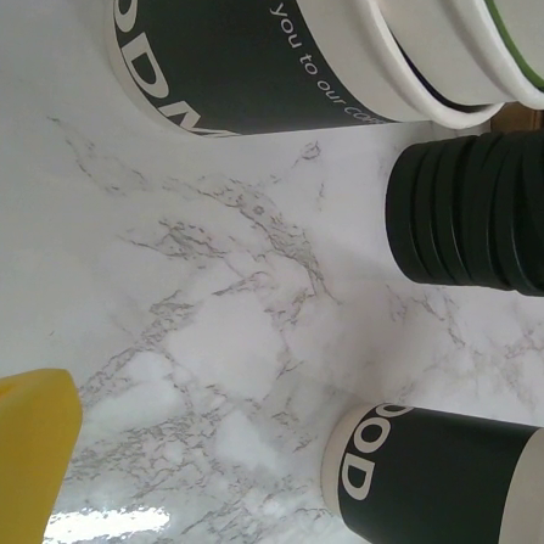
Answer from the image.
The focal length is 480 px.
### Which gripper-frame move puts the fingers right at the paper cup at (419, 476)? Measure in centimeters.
right 4.2, down 10.9, forward 5.9

